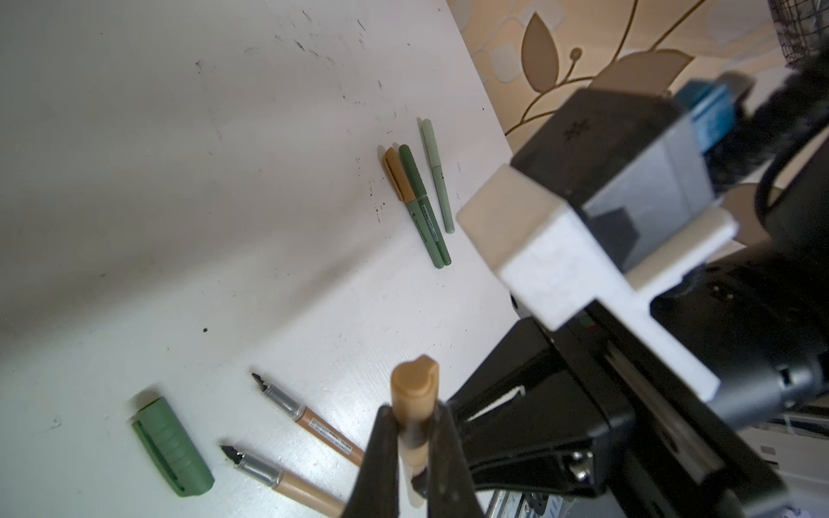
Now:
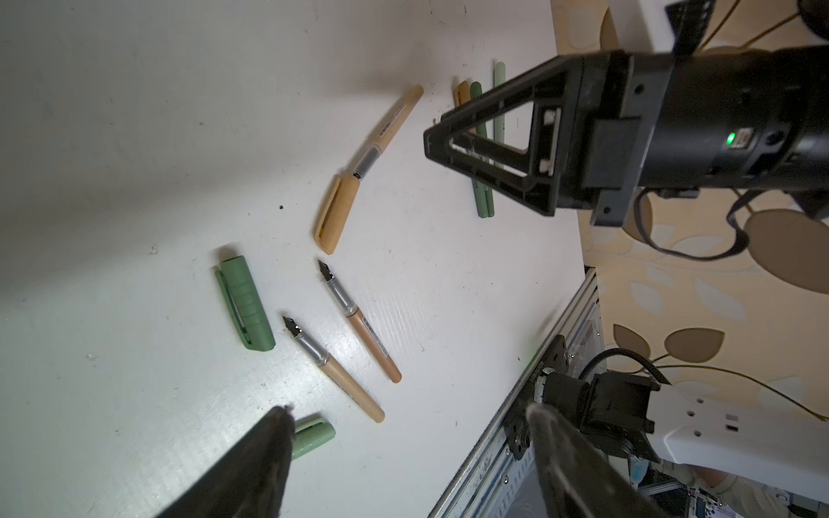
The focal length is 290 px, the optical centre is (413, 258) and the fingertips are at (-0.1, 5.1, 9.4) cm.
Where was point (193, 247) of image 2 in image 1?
[105, 404]
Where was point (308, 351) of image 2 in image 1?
[256, 476]
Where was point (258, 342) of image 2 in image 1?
[193, 485]
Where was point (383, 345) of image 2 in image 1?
[346, 438]
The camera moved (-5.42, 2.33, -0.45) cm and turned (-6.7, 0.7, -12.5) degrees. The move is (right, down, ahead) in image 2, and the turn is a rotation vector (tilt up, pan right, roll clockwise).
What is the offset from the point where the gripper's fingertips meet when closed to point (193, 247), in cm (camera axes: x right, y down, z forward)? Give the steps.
Same point in image 1: (105, 404)
Lens distortion: small
Without the rotation = (105, 404) rotated by (6.7, -0.7, 12.5) degrees = (89, 298)
Disparity in x = 89 - 193 = -104 px
Pixels from centre = 89 - 413 = -324 px
Depth = (focal length · move right - pixels from centre · move ahead) / disparity = (290 · (-5.42) - (-324) · (-0.45)) / (-104) = (-1571.8 - 145.8) / (-104) = -1717.6 / (-104) = 16.5 cm
Right of the camera = (x - centre x) · depth / focal length = (193 - 413) · 16.5 / 290 = -12.5 cm
Down from the camera = (y - centre y) · depth / focal length = (247 - 258) · 16.5 / 290 = -0.6 cm
Offset = (right, down, depth) - fingertips = (-12.5, -0.6, 16.5) - (-0.1, 5.1, 9.4) = (-12.4, -5.7, 7.1) cm
If I closed now, would that point be between the fingertips? no
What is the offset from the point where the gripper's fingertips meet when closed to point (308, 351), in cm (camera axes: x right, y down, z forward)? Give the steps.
Same point in image 1: (256, 476)
Lens distortion: small
Without the rotation = (256, 476) rotated by (6.7, -0.7, 12.5) degrees = (225, 393)
Disparity in x = 225 - 308 = -83 px
Pixels from centre = 225 - 413 = -188 px
Depth = (focal length · move right - pixels from centre · move ahead) / disparity = (290 · (-5.42) - (-188) · (-0.45)) / (-83) = (-1571.8 - 84.6) / (-83) = -1656.4 / (-83) = 20.0 cm
Right of the camera ≈ -7.3 cm
Down from the camera ≈ 6.0 cm
Offset = (right, down, depth) - fingertips = (-7.3, 6.0, 20.0) - (-0.1, 5.1, 9.4) = (-7.2, 0.9, 10.6) cm
If I closed now, would that point be between the fingertips? no
